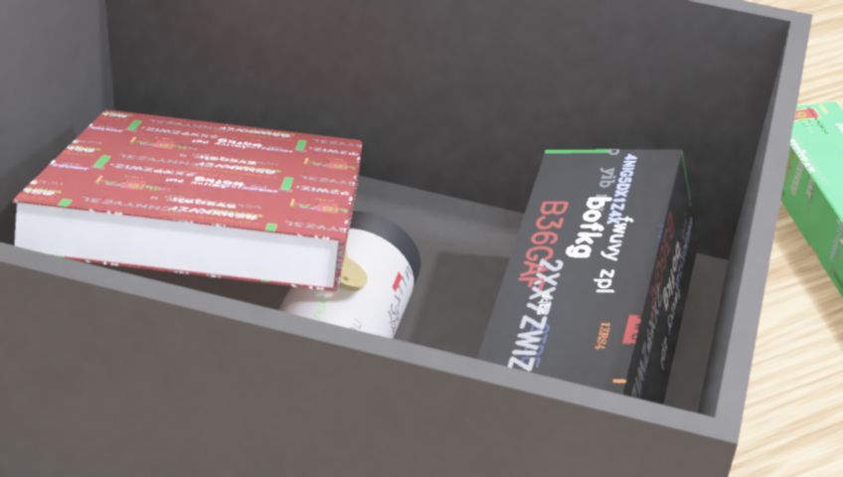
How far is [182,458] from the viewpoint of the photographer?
70.9cm

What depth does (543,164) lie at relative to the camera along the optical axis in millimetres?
858

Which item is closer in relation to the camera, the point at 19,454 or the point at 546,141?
the point at 19,454

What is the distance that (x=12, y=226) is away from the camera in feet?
2.880

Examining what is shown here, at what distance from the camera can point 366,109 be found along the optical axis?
933 mm

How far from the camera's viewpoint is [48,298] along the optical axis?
0.664 metres

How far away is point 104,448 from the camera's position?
72.0 cm

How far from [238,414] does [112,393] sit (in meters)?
0.057

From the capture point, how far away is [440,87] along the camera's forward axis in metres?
0.908

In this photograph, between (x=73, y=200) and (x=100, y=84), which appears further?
(x=100, y=84)

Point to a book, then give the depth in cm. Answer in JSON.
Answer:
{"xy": [197, 200], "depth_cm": 74.6}

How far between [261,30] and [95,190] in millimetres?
208

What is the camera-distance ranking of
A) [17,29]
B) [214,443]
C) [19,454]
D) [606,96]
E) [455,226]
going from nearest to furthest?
[214,443]
[19,454]
[17,29]
[606,96]
[455,226]

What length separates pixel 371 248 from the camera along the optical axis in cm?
83.5

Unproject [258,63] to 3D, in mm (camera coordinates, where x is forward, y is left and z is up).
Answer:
(932, 94, 101)

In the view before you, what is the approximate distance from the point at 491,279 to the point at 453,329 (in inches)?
1.80

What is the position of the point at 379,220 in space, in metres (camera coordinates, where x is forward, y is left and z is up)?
(0.851, 0.022, 0.010)

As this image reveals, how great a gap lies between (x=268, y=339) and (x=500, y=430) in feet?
0.324
